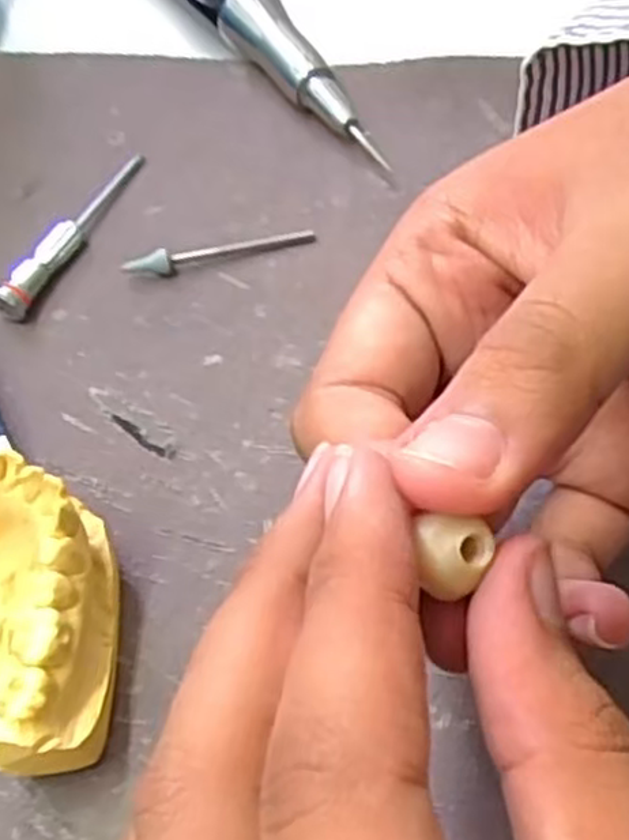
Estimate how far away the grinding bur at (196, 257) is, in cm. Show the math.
Endpoints: (121, 267), (314, 242)
Real span ≈ 5.0 cm
Apparent span = √((314 - 121)² + (267 - 242)²) = 195 px
Focal length ≈ 920 px
Depth = focal length × real span / apparent span = 920 × 5.0 / 195 = 23.6 cm
